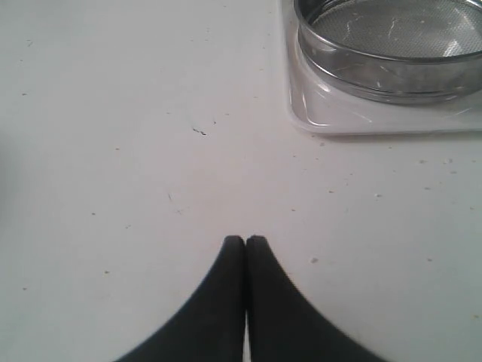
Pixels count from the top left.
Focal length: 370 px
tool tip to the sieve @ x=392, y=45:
33.7 centimetres
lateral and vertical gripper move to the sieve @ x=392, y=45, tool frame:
15.2 centimetres to the right, 5.1 centimetres up
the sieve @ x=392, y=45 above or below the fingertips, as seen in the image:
above
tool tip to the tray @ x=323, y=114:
22.5 centimetres
